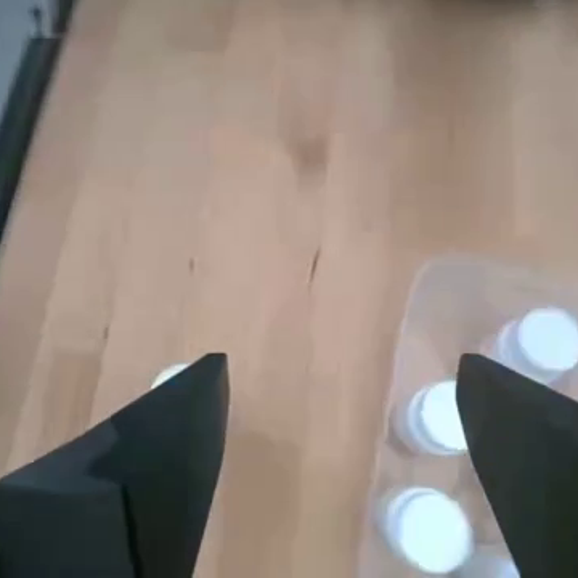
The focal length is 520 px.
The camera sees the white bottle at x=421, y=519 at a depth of twenty-six centimetres.
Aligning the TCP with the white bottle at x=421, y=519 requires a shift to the right.
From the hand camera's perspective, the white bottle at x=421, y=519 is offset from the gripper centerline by fourteen centimetres down.
